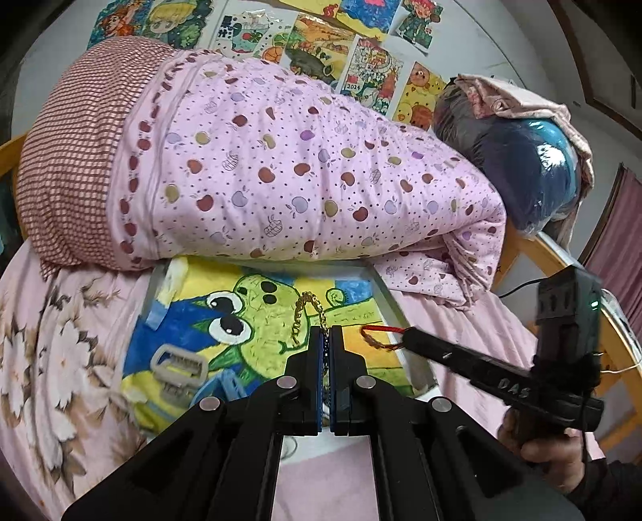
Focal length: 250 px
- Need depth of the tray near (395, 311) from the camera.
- approximately 367mm
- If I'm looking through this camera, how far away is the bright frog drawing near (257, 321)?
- approximately 310mm
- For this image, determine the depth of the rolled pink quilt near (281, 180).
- approximately 263mm
